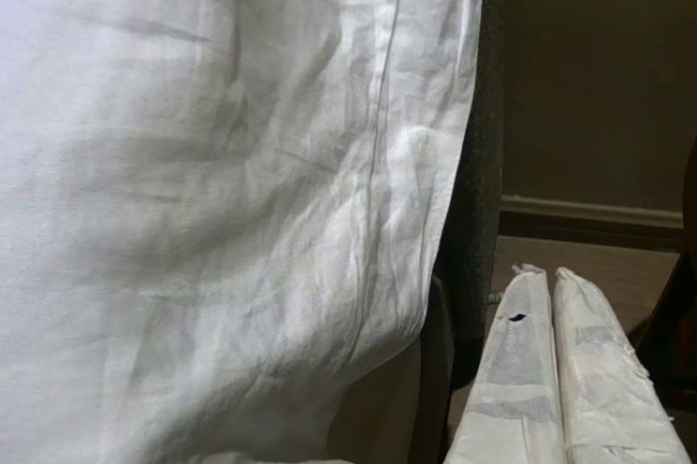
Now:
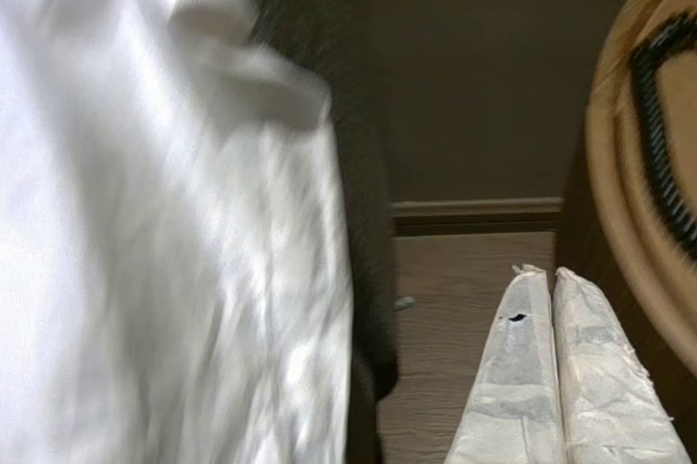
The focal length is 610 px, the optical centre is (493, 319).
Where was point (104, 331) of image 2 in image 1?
out of view
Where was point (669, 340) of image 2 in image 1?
out of view
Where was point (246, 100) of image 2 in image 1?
out of view
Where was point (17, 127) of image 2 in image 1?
out of view
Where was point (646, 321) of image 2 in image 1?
out of view
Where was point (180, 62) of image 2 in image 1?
out of view
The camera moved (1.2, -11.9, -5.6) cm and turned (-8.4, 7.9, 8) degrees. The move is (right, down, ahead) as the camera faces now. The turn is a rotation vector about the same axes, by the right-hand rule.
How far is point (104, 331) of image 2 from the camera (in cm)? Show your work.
In image 1: out of view, so can't triangulate
Depth ≈ 18.7 cm
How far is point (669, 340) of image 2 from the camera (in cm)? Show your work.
In image 1: out of view, so can't triangulate
Depth ≈ 28.1 cm
